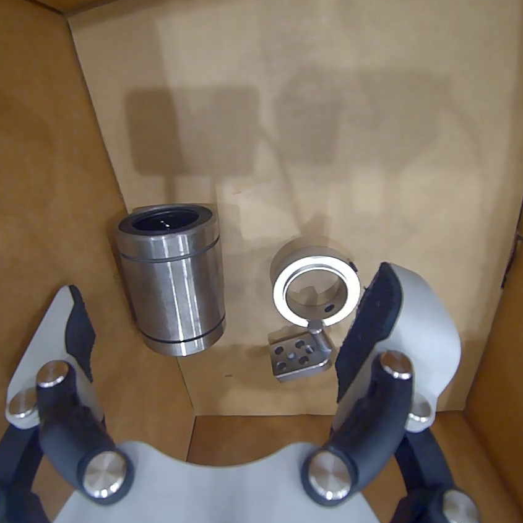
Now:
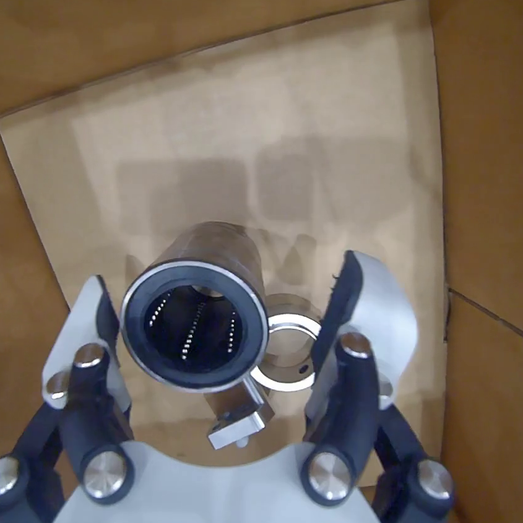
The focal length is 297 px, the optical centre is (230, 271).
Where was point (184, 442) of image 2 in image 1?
[235, 364]
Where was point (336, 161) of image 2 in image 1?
[439, 90]
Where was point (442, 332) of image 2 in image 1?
[501, 279]
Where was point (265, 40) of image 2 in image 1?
out of view
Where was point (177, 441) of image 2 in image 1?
[228, 363]
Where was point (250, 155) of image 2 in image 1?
[350, 74]
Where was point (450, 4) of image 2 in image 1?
out of view
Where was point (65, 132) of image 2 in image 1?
[146, 34]
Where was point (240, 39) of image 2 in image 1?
out of view
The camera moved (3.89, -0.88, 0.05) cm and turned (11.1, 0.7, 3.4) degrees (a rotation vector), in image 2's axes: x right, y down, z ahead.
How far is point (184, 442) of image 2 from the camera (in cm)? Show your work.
Same point in image 1: (235, 364)
Lens distortion: small
Corrected for the turn = (235, 364) rotated by (-11.1, -0.7, -3.4) degrees = (239, 432)
Disparity in x = 239 − 184 = 55 px
Pixels from centre = 239 − 230 = 9 px
Depth = (focal length × move right − pixels from centre × move ahead) / disparity = (297 × 3.89 − 9 × 0.05) / 55 = (1155.33 − 0.45) / 55 = 1154.88 / 55 = 21.0 cm
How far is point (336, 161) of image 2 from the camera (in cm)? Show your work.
Same point in image 1: (439, 90)
Lens distortion: too large to triangulate
Depth ≈ 14.3 cm
